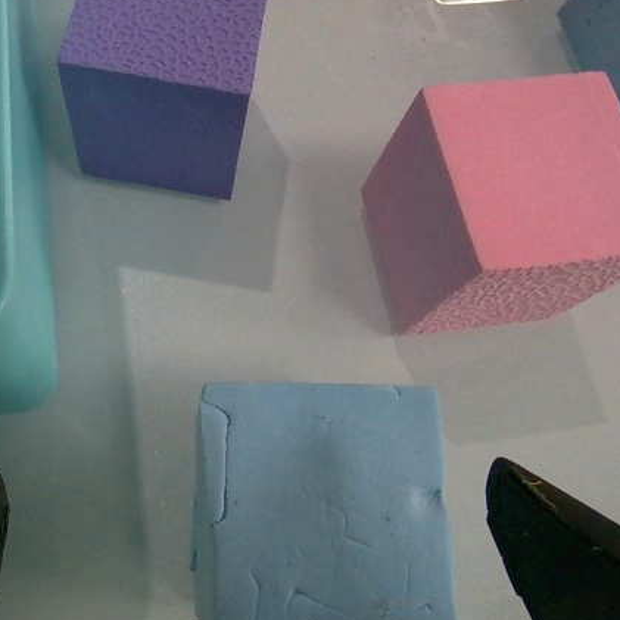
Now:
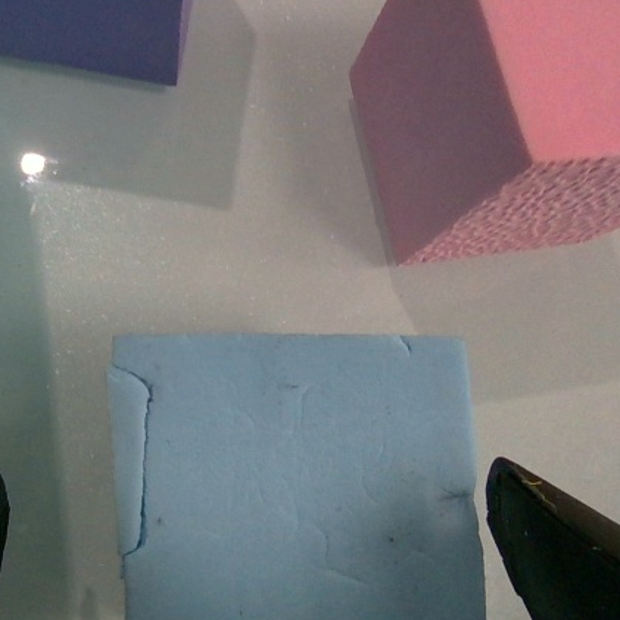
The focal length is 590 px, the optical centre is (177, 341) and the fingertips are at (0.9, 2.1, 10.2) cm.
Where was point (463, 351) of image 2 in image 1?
[436, 396]
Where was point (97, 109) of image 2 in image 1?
[170, 216]
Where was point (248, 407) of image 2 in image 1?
[292, 430]
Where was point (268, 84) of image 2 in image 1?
[299, 197]
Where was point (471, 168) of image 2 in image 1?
[446, 270]
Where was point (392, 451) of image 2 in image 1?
[388, 461]
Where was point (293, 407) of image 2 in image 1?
[322, 431]
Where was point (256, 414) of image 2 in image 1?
[298, 435]
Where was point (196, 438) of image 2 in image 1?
[259, 449]
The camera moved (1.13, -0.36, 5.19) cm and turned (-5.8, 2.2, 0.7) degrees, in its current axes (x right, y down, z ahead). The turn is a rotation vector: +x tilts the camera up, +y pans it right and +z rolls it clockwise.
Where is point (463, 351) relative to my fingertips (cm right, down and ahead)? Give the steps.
Same point in image 1: (436, 396)
Lens distortion: small
Corrected for the turn = (436, 396) rotated by (5.8, -2.2, -0.7) degrees = (409, 333)
Disparity in x = 409 - 463 = -54 px
Pixels from centre = 409 - 177 = 232 px
Depth = (focal length * move right - pixels from centre * move ahead) / disparity = (590 * 1.13 - 232 * 5.19) / (-54) = (666.7 - 1204.08) / (-54) = -537.38 / (-54) = 10.0 cm
Right of the camera = (x - centre x) * depth / focal length = (463 - 177) * 10.0 / 590 = 4.8 cm
Down from the camera = (y - centre y) * depth / focal length = (351 - 341) * 10.0 / 590 = 0.2 cm
Offset = (right, down, depth) - fingertips = (4.8, 0.2, 10.0) - (0.9, 2.1, 10.2) = (3.9, -1.9, -0.2) cm
If I closed now, would that point be between the fingertips? no
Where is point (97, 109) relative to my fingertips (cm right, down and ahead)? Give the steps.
Same point in image 1: (170, 216)
Lens distortion: small
Corrected for the turn = (170, 216) rotated by (5.8, -2.2, -0.7) degrees = (145, 152)
Disparity in x = 145 - 97 = 48 px
Pixels from centre = 145 - 177 = -32 px
Depth = (focal length * move right - pixels from centre * move ahead) / disparity = (590 * 1.13 - (-32) * 5.19) / 48 = (666.7 - (-166.08)) / 48 = 832.78 / 48 = 17.3 cm
Right of the camera = (x - centre x) * depth / focal length = (97 - 177) * 17.3 / 590 = -2.3 cm
Down from the camera = (y - centre y) * depth / focal length = (109 - 341) * 17.3 / 590 = -6.8 cm
Offset = (right, down, depth) - fingertips = (-2.3, -6.8, 17.3) - (0.9, 2.1, 10.2) = (-3.2, -8.9, 7.1) cm
If I closed now, would that point be between the fingertips? no
